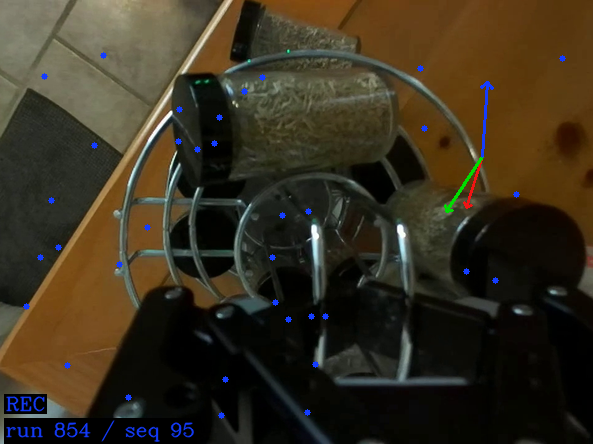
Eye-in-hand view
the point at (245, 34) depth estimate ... 31.4 cm
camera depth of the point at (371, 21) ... 36.5 cm
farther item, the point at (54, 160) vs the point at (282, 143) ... The point at (54, 160)
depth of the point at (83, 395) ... 40.3 cm
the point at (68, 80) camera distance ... 114.7 cm
